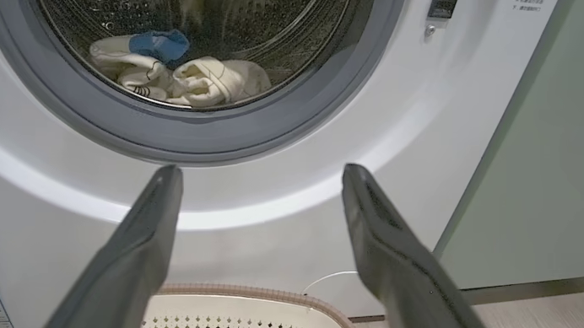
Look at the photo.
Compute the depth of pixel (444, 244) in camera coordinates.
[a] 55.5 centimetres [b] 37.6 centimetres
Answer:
a
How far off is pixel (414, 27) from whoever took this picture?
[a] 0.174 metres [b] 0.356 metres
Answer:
b
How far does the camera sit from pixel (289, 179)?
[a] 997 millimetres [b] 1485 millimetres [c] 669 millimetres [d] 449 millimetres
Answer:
d
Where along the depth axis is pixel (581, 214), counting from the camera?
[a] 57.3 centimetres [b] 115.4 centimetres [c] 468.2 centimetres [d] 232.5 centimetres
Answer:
a
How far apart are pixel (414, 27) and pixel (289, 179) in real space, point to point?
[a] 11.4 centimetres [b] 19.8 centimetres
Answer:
b
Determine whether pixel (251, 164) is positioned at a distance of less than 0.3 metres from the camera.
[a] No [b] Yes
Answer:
a
